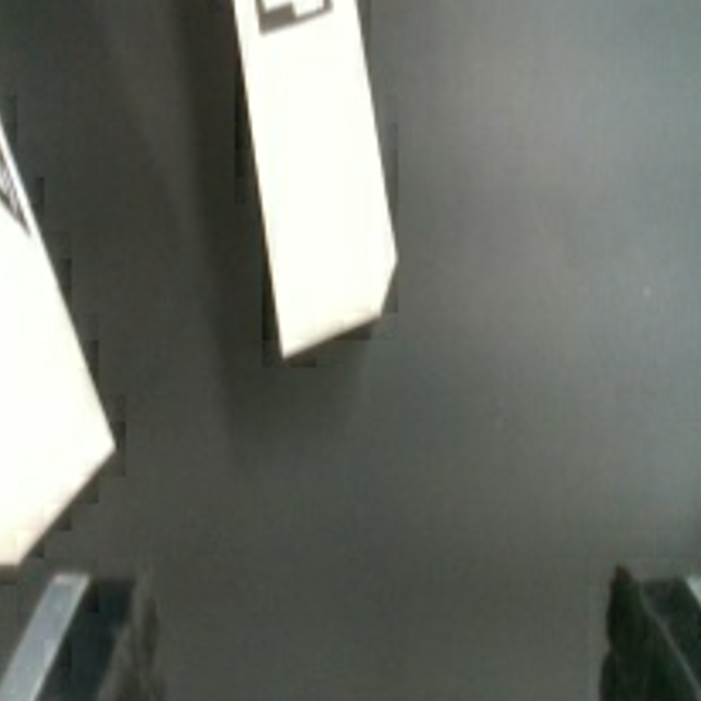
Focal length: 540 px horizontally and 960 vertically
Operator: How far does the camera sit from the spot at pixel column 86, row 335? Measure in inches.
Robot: roughly 6.1 inches
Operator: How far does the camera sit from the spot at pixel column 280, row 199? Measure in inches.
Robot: roughly 5.1 inches
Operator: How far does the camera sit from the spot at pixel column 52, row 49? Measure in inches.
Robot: roughly 6.4 inches
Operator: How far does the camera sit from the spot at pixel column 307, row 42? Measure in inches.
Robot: roughly 5.3 inches
